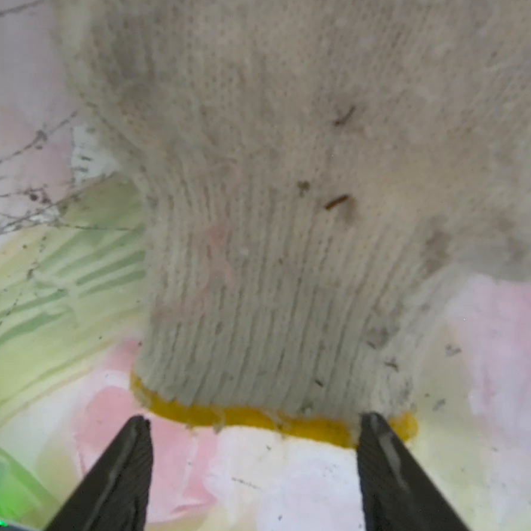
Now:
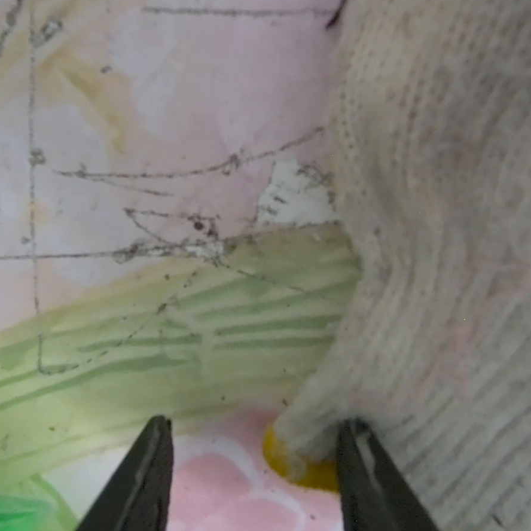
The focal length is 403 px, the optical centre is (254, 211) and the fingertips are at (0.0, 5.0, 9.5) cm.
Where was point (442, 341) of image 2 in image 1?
[207, 244]
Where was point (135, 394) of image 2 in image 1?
[34, 352]
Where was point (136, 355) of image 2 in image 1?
[24, 319]
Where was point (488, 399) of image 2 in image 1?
[267, 284]
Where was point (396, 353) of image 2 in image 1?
[176, 265]
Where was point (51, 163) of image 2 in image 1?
out of view
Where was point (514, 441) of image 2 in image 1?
[303, 313]
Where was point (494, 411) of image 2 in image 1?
[276, 293]
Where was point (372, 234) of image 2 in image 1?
[139, 172]
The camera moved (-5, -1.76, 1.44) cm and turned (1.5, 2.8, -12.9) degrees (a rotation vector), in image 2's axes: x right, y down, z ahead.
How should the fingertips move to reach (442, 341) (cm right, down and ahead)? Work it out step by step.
In image 1: (207, 244)
Lens distortion: small
Corrected for the turn = (207, 244) rotated by (-1.5, -2.8, 12.9) degrees = (179, 241)
Parallax in x = 179 − 442 = -263 px
Pixels from centre = 179 − 254 = -75 px
Depth = (focal length × move right − pixels from centre × move ahead) ÷ parallax = (403 × (-5) − (-75) × 1.44) ÷ (-263) = (-2015 − (-108)) ÷ (-263) = -1907 ÷ (-263) = 7.3 cm
Right of the camera = (x − centre x) × depth ÷ focal length = (442 − 254) × 7.3 ÷ 403 = 3.4 cm
Down from the camera = (y − centre y) × depth ÷ focal length = (341 − 211) × 7.3 ÷ 403 = 2.4 cm
Offset = (right, down, depth) − fingertips = (3.4, 2.4, 7.3) − (0.0, 5.0, 9.5) = (3.4, -2.6, -2.2) cm
If I closed now, would that point be between the fingertips? no
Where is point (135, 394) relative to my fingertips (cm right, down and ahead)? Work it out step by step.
In image 1: (34, 352)
Lens distortion: small
Corrected for the turn = (34, 352) rotated by (-1.5, -2.8, 12.9) degrees = (-23, 311)
Parallax in x = -23 − 135 = -158 px
Pixels from centre = -23 − 254 = -277 px
Depth = (focal length × move right − pixels from centre × move ahead) ÷ parallax = (403 × (-5) − (-277) × 1.44) ÷ (-158) = (-2015 − (-398.88)) ÷ (-158) = -1616.12 ÷ (-158) = 10.2 cm
Right of the camera ≈ -3.0 cm
Down from the camera ≈ 4.4 cm
Offset = (right, down, depth) − fingertips = (-3.0, 4.4, 10.2) − (0.0, 5.0, 9.5) = (-3.0, -0.6, 0.7) cm
If I closed now, would that point be between the fingertips? maybe
